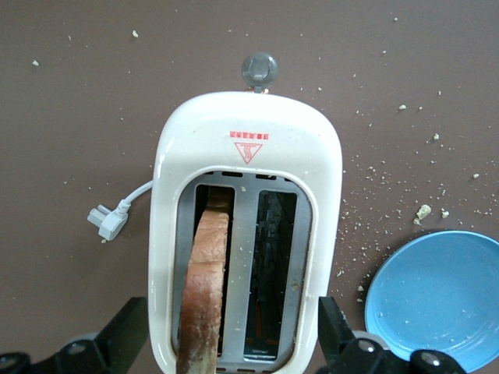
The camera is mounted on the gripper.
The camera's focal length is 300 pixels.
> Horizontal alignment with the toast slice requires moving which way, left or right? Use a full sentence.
Relative to my fingers, the toast slice is on my left.
